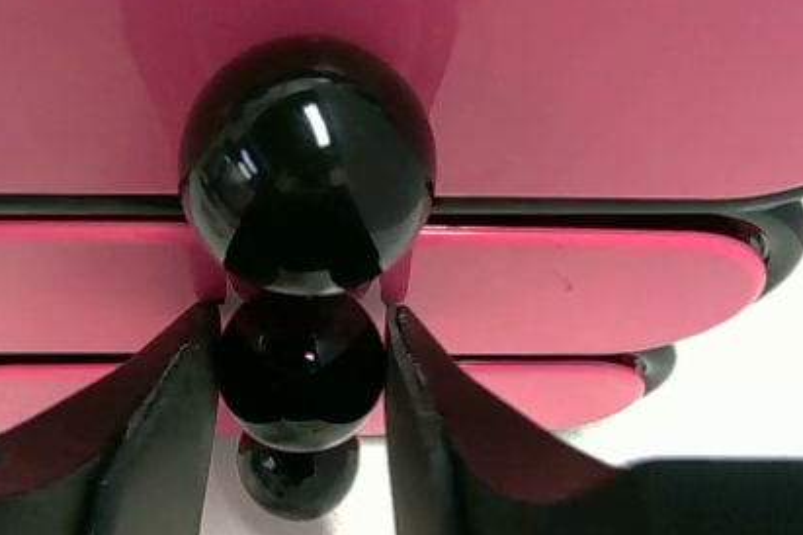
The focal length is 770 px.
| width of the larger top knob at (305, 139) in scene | 3 centimetres. |
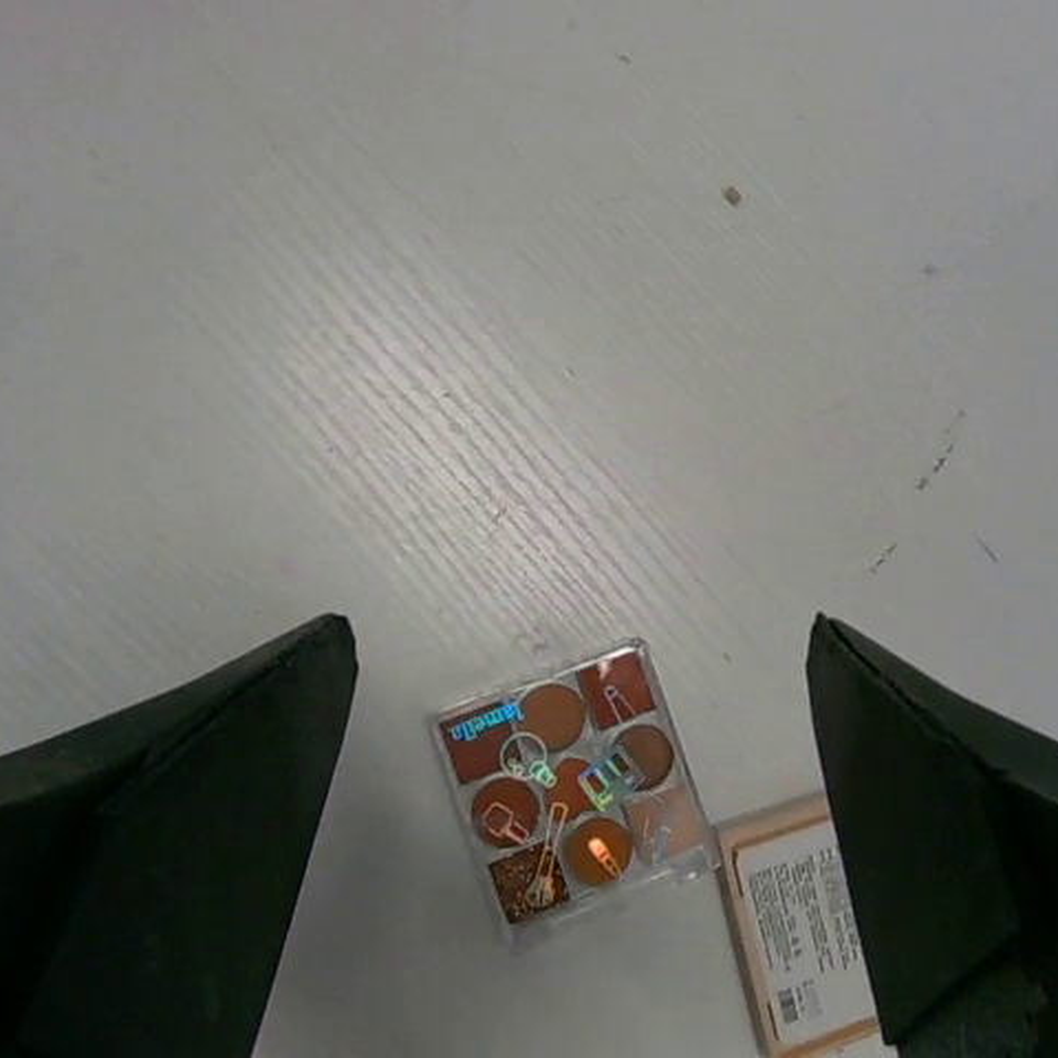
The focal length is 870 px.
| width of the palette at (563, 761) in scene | 7 centimetres. |
